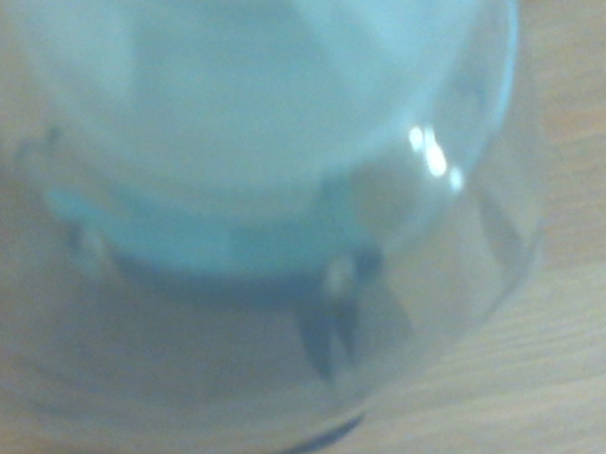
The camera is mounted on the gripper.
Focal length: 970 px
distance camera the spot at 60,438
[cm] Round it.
Roughly 27 cm from the viewpoint.

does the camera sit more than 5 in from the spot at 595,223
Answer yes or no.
Yes.

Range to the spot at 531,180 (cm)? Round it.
I'd say 30 cm.

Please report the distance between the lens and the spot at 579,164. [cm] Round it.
About 30 cm from the camera.

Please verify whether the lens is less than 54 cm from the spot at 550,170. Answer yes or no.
Yes.

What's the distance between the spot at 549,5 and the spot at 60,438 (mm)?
I'd say 198 mm.

